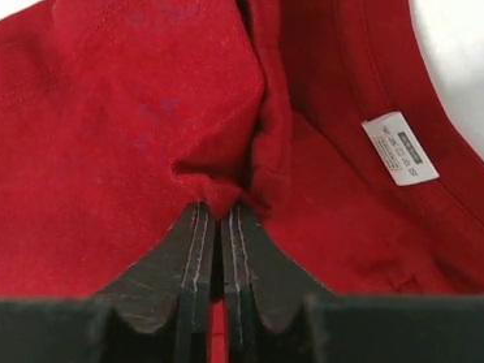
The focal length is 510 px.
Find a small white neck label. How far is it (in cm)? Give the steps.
Pixel: (388, 132)
Endpoints: (380, 117), (419, 183)
Size in pixels = sqrt((419 - 380)^2 + (183 - 117)^2) = 77 px
True size ≈ 2.6 cm
Depth = focal length * true size / size in pixels = 510 * 2.6 / 77 = 17.2 cm
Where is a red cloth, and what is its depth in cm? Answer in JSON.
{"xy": [53, 139], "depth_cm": 21.4}
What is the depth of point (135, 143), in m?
0.20
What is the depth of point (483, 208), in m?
0.17
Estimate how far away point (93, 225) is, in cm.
20.9
